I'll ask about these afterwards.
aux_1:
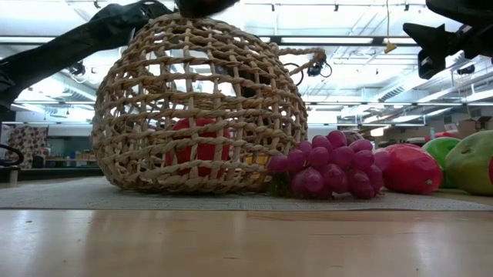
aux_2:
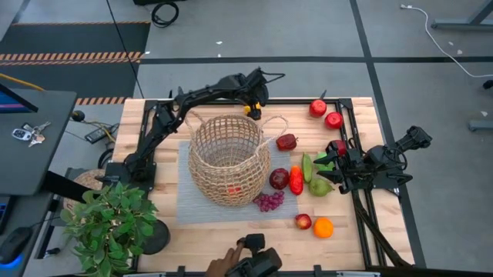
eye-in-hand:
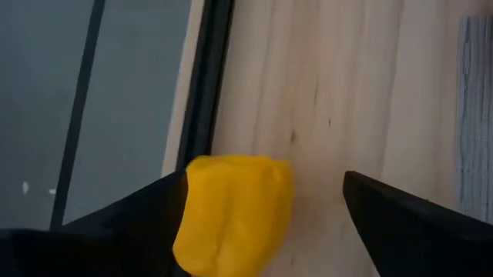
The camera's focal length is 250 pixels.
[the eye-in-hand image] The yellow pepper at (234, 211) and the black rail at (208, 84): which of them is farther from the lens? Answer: The black rail is more distant.
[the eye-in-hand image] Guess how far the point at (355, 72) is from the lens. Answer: About 18.7cm.
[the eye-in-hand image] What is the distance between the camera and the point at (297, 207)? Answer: It's about 18.5cm away.
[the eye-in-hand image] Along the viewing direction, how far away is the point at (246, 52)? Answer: Roughly 20.7cm from the viewpoint.
